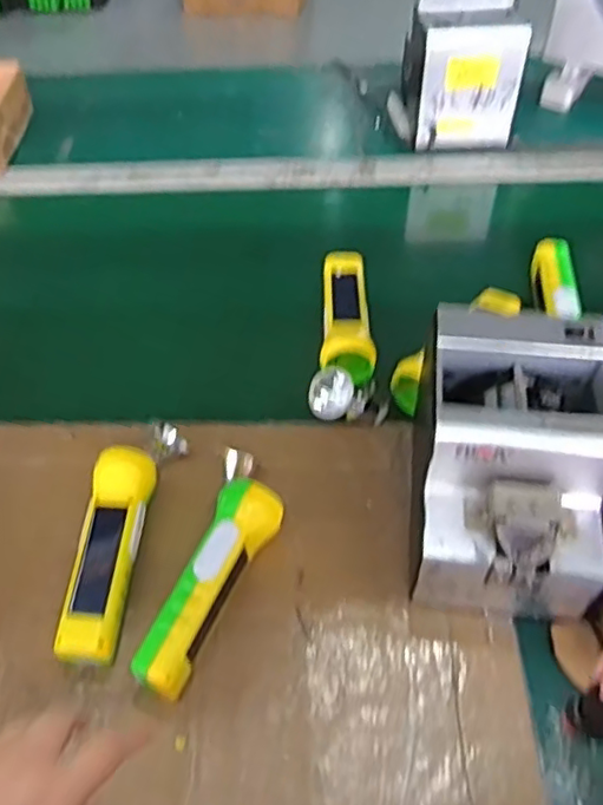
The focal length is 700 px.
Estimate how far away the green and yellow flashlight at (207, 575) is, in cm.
53.1
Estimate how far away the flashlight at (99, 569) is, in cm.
55.9
